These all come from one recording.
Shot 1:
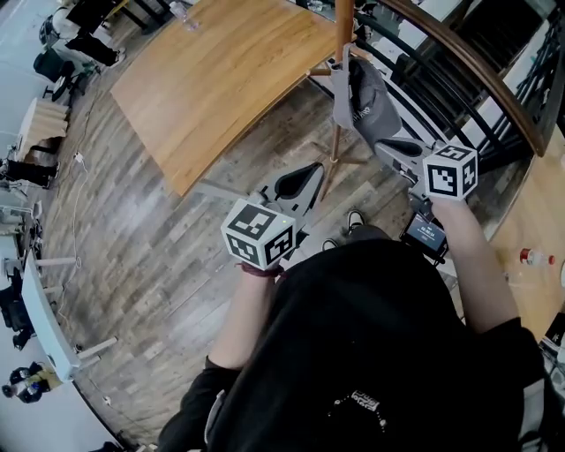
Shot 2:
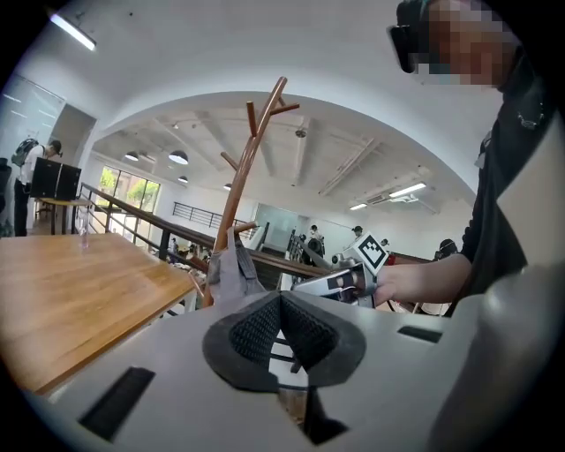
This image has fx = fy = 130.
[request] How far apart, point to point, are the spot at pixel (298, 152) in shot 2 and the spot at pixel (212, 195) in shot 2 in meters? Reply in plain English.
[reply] About 4.04 metres, straight-line.
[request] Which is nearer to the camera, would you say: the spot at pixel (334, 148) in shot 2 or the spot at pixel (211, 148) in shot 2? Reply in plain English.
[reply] The spot at pixel (334, 148) in shot 2 sits closer.
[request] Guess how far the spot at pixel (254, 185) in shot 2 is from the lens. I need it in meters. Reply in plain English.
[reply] 5.35 metres from the camera.
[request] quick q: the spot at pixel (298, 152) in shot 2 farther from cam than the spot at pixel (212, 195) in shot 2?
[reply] nope
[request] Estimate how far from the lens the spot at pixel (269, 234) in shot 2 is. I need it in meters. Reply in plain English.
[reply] The spot at pixel (269, 234) in shot 2 sits about 5.65 metres away.
